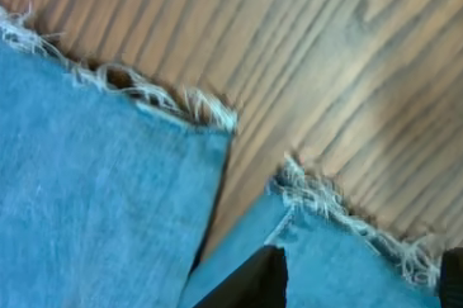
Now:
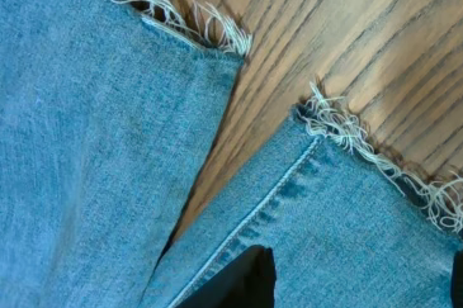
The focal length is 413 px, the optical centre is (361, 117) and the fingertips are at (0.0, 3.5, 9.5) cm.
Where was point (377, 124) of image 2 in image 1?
[350, 188]
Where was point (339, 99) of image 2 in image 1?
[313, 166]
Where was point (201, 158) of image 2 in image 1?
[197, 234]
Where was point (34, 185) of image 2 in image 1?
[30, 274]
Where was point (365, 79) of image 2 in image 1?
[337, 146]
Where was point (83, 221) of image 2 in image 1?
[87, 302]
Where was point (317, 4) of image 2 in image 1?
[288, 81]
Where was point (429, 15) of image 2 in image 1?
[390, 87]
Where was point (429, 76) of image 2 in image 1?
[394, 142]
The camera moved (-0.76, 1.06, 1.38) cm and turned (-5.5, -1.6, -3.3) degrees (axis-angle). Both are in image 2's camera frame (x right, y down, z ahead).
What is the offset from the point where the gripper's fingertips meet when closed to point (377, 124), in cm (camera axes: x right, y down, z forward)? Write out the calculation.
Same point in image 1: (350, 188)
Lens distortion: small
With the camera's turn undone = (350, 188) rotated by (5.5, 1.6, 3.3) degrees = (359, 147)
Disparity in y = 147 − 124 = 23 px
Pixels from centre = 147 − 117 = 30 px
Depth = (focal length × move down − pixels from centre × move ahead) ÷ disparity = (413 × 1.06 − 30 × 1.38) ÷ 23 = (437.78 − 41.4) ÷ 23 = 396.38 ÷ 23 = 17.2 cm
Right of the camera = (x − centre x) × depth ÷ focal length = (377 − 361) × 17.2 ÷ 413 = 0.7 cm
Down from the camera = (y − centre y) × depth ÷ focal length = (124 − 117) × 17.2 ÷ 413 = 0.3 cm
Offset = (right, down, depth) − fingertips = (0.7, 0.3, 17.2) − (0.0, 3.5, 9.5) = (0.7, -3.2, 7.7) cm
Is that point where the fingertips would close? no
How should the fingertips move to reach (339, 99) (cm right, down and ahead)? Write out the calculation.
Same point in image 1: (313, 166)
Lens distortion: small
With the camera's turn undone = (313, 166) rotated by (5.5, 1.6, 3.3) degrees = (323, 124)
Disparity in y = 124 − 99 = 25 px
Pixels from centre = 124 − 117 = 7 px
Depth = (focal length × move down − pixels from centre × move ahead) ÷ disparity = (413 × 1.06 − 7 × 1.38) ÷ 25 = (437.78 − 9.66) ÷ 25 = 428.12 ÷ 25 = 17.1 cm
Right of the camera = (x − centre x) × depth ÷ focal length = (339 − 361) × 17.1 ÷ 413 = -0.9 cm
Down from the camera = (y − centre y) × depth ÷ focal length = (99 − 117) × 17.1 ÷ 413 = -0.7 cm
Offset = (right, down, depth) − fingertips = (-0.9, -0.7, 17.1) − (0.0, 3.5, 9.5) = (-0.9, -4.2, 7.6) cm
Is that point where the fingertips would close? no
